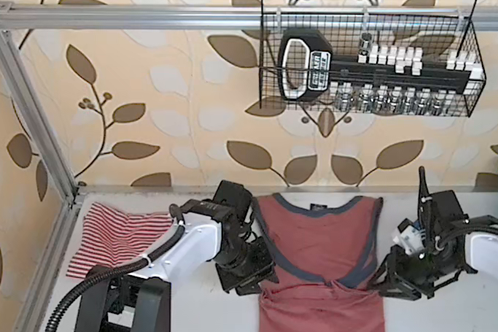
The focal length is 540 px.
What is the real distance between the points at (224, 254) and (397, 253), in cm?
30.2
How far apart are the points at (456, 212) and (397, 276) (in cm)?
14.2
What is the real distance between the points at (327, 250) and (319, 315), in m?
0.174
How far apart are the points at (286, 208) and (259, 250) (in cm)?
29.0
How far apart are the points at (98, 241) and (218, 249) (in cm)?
43.9
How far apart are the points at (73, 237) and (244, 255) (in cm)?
48.3
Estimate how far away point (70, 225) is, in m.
1.191
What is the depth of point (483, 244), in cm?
74.4
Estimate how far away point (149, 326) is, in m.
0.564
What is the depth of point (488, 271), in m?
0.727
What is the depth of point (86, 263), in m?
1.062
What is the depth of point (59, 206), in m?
1.266
